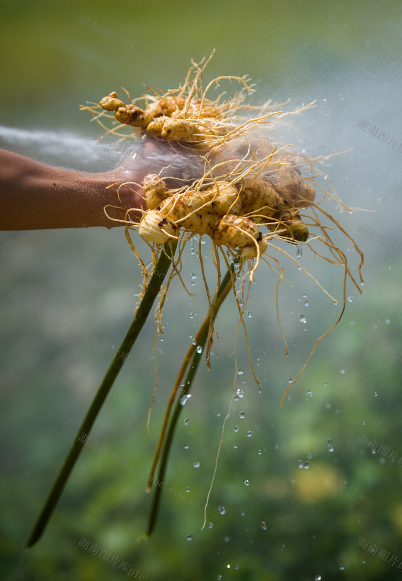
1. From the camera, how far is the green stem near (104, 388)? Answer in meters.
Approximately 0.564 meters
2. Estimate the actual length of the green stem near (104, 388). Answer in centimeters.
Approximately 33.0 centimeters
